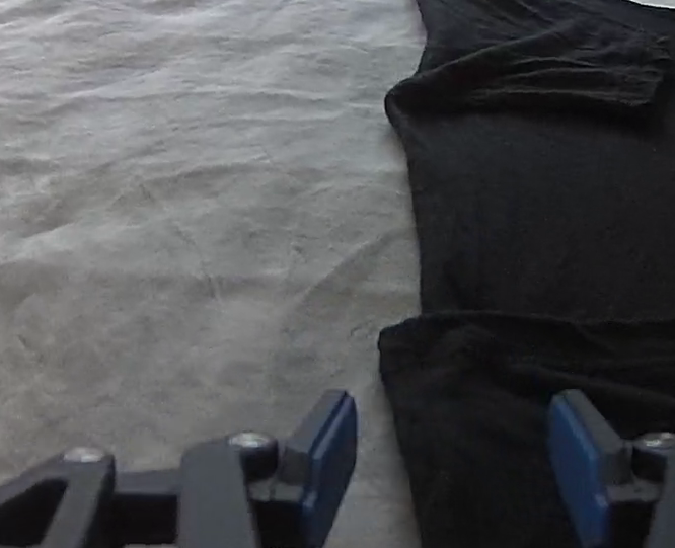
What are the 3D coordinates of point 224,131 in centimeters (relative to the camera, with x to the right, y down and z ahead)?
(-4.5, -5.5, 29.0)

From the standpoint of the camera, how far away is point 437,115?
303 millimetres

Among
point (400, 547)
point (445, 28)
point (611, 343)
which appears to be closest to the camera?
point (400, 547)

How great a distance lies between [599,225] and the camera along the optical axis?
0.826ft

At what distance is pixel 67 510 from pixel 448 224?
181 mm

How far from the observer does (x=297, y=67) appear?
0.339 metres

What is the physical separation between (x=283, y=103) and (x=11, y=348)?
0.161 metres

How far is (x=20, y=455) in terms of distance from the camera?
0.172 m

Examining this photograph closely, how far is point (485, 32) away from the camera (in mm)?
364

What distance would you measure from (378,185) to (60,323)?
0.120 m

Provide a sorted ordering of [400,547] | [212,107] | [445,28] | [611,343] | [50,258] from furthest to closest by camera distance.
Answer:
[445,28] > [212,107] > [50,258] > [611,343] > [400,547]

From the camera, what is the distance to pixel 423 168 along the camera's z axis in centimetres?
27.0

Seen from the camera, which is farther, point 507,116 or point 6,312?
point 507,116

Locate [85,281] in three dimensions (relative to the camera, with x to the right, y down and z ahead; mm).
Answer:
(-77, 3, 222)

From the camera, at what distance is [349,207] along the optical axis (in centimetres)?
25.7

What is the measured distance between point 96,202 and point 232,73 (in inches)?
4.22

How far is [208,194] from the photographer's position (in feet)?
0.847

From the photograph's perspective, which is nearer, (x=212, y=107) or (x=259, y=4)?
(x=212, y=107)

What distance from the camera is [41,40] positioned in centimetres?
35.2

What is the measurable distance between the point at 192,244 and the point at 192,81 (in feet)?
0.375

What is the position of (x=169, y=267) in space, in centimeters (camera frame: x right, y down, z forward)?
(-5.1, -0.1, 22.8)

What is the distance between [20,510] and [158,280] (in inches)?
5.46

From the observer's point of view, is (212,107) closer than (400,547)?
No
